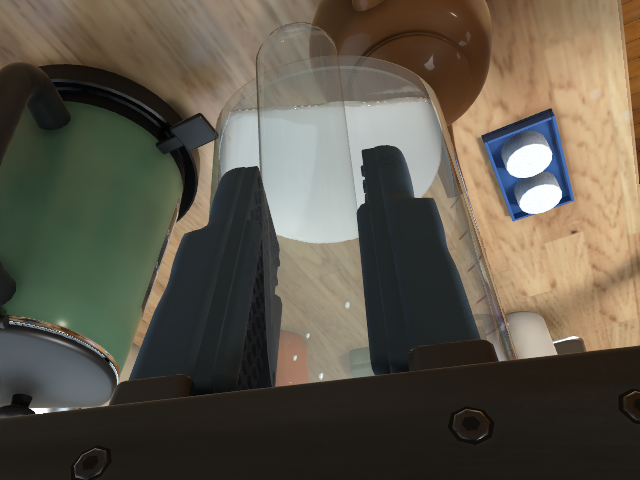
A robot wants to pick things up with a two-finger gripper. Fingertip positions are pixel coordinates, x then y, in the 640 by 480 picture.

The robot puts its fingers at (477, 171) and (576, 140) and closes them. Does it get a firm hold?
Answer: Yes

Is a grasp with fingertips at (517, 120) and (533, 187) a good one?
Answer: No

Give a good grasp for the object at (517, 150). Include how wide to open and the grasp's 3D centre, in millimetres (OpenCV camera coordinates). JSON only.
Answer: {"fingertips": [[486, 186], [576, 153]], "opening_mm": 83, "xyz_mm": [197, -65, 519]}

